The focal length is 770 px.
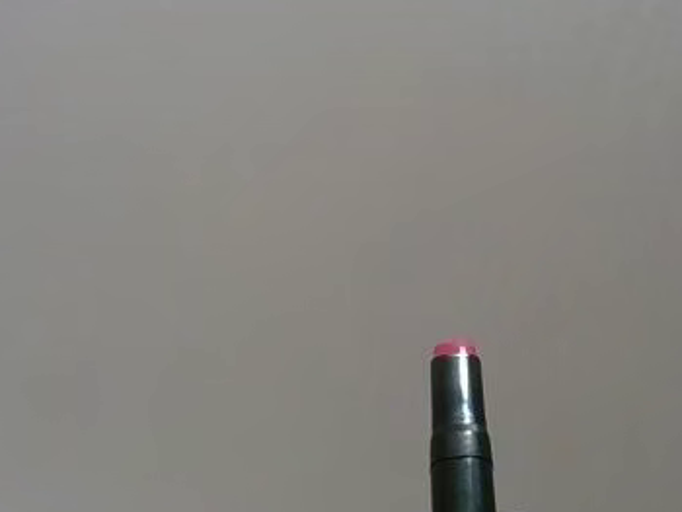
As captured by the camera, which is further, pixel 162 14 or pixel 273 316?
pixel 162 14

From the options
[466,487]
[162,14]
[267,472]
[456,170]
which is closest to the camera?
[466,487]

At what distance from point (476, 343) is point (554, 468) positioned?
0.061m

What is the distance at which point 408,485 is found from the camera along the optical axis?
32.7 cm

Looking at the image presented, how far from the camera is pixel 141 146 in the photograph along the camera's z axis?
1.305 ft

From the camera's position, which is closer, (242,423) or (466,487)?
(466,487)

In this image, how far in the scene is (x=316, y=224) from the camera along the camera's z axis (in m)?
0.354

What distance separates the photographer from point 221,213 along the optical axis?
376 mm

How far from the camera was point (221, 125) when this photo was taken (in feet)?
1.245

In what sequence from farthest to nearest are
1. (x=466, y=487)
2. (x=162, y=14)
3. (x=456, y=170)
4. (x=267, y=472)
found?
(x=162, y=14) → (x=267, y=472) → (x=456, y=170) → (x=466, y=487)

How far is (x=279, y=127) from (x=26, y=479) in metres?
0.228

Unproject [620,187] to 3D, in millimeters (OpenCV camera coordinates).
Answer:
(111, -27, 297)

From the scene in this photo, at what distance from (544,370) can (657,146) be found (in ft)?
0.329

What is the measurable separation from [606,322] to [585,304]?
1.1cm

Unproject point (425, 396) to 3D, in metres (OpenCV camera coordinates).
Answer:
(0.037, 0.061, 0.327)

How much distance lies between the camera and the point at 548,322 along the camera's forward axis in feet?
1.004

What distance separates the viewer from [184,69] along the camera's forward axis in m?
0.390

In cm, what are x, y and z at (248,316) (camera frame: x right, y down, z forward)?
(-4.2, 2.9, 36.6)

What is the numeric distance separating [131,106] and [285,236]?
0.357ft

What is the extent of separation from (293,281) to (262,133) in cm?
7.1

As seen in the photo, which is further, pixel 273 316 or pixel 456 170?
pixel 273 316

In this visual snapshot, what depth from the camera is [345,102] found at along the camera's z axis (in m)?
0.352

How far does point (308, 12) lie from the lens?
363 mm
